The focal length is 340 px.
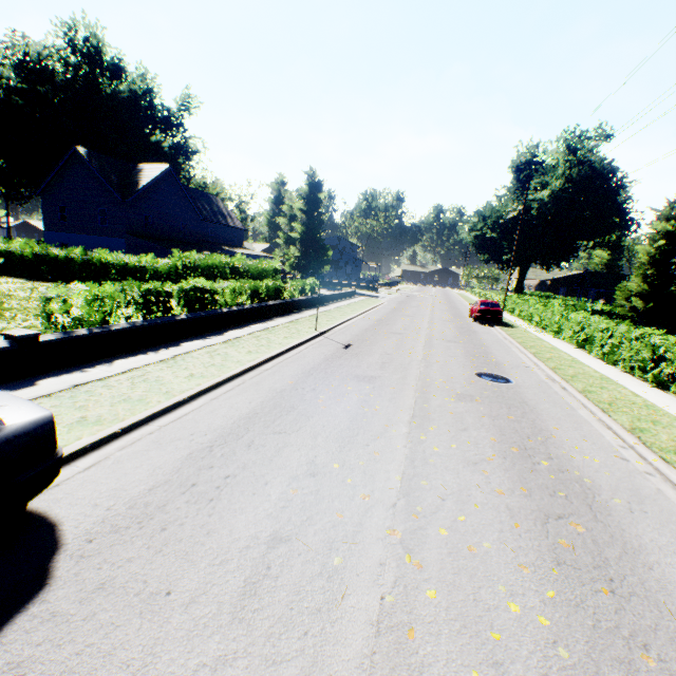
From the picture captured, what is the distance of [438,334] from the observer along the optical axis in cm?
1805

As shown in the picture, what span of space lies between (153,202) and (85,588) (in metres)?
38.0

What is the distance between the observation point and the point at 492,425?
721 cm

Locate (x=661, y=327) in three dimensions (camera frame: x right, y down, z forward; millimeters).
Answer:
(36068, -1118, 37656)

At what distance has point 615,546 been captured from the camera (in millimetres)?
4094

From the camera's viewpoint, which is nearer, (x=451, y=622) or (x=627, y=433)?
(x=451, y=622)

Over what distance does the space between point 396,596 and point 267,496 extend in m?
1.89

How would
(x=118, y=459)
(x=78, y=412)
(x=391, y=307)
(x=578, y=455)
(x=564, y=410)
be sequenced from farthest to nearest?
(x=391, y=307) → (x=564, y=410) → (x=578, y=455) → (x=78, y=412) → (x=118, y=459)

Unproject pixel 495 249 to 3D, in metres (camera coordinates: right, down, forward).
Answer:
(24.43, -13.64, 52.28)

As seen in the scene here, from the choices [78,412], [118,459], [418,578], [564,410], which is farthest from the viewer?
[564,410]

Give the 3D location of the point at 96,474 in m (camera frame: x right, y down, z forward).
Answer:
(-3.16, 1.79, 4.43)

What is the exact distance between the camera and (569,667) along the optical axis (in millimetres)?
2727

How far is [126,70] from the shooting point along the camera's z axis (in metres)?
41.9

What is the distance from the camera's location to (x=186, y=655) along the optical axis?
2535 mm

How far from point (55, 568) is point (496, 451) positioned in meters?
6.23

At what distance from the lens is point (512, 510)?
454 centimetres

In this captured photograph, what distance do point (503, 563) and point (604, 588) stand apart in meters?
0.98

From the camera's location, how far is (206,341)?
36.9 feet

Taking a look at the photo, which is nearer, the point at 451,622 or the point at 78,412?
the point at 451,622

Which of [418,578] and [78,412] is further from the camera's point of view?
[78,412]

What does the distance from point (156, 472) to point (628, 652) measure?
17.4 ft

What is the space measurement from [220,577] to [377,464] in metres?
2.75

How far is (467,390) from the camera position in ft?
30.6
